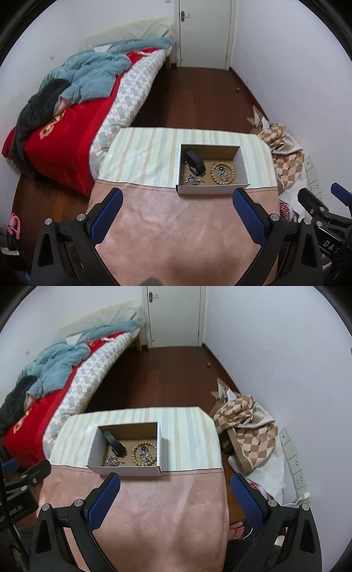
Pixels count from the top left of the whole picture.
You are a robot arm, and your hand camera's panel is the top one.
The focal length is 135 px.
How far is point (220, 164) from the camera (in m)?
0.39
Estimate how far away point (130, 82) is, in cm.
69.5
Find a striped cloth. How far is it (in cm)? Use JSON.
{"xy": [142, 158], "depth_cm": 41.7}
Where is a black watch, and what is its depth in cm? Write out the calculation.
Position in the image: (194, 164)
Edge pixels: (190, 149), (201, 176)
Size in pixels = √((201 - 190)² + (176 - 149)²) = 29 px
Physical size ≈ 8.1 cm
Distance = focal length · physical size / size in pixels = 135 · 8.1 / 29 = 37.7 cm
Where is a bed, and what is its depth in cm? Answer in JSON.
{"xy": [87, 106], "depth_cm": 53.9}
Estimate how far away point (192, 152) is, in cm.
36.2
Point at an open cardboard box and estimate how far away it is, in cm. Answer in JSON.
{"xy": [212, 189], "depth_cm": 30.9}
